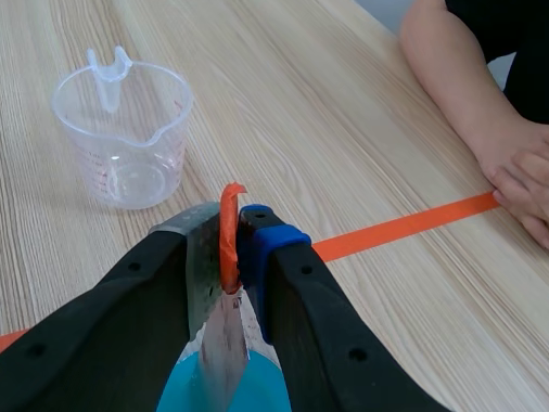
> Which is nearer in depth, point x=102, y=291 or point x=41, y=75?
point x=102, y=291
> Which is nearer in depth, point x=292, y=320 or point x=75, y=195?
point x=292, y=320
> Which is nearer in depth, point x=116, y=118 or point x=183, y=228?
point x=183, y=228
> how far between point x=102, y=291 and point x=183, y=228
Report lengths in meters.
0.032
> How far away does point x=15, y=353 sit from the point where this was shot? Report lengths in meters.
0.062
